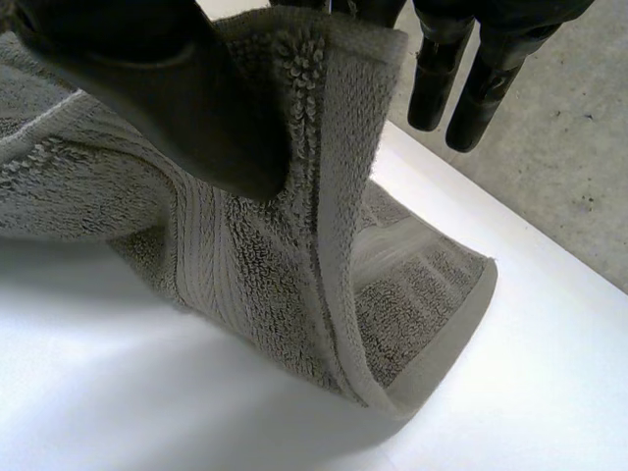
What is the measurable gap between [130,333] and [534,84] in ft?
2.093

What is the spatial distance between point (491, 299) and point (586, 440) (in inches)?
5.56

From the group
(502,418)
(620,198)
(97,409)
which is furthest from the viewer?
(620,198)

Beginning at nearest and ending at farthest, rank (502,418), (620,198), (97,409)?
(97,409), (502,418), (620,198)

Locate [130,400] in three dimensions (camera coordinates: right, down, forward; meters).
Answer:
(-0.116, 0.109, 0.248)

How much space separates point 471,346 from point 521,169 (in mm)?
383

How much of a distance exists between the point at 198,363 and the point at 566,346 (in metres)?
0.368

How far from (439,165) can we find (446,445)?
1.577 ft

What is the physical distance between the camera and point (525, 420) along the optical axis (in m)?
0.314

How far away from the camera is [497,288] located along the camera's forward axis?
1.411ft

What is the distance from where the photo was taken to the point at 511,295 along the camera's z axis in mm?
429

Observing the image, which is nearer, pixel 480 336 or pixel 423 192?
pixel 480 336

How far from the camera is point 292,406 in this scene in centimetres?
27.2

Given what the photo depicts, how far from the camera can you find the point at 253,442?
0.248 metres

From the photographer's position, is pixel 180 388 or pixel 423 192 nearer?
pixel 180 388

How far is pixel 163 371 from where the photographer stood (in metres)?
0.266

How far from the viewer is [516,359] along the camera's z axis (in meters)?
0.361

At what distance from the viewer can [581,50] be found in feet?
1.777

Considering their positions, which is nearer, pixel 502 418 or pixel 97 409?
pixel 97 409

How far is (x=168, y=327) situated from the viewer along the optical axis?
0.946 feet

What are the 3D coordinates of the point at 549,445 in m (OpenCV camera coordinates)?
(0.189, 0.169, 0.302)

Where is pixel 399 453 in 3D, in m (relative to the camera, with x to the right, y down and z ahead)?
(0.062, 0.154, 0.266)

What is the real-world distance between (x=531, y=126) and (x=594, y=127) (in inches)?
3.19
